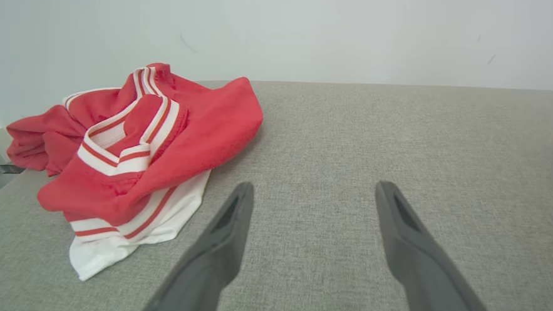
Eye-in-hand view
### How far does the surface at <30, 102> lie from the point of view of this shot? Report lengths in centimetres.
81.8

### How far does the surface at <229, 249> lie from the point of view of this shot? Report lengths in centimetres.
8.3

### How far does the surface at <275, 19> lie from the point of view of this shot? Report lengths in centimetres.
59.8

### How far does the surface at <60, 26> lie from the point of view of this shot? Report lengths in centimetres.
69.8

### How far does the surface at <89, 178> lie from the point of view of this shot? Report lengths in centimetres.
24.4

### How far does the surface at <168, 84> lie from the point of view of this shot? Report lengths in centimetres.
37.7

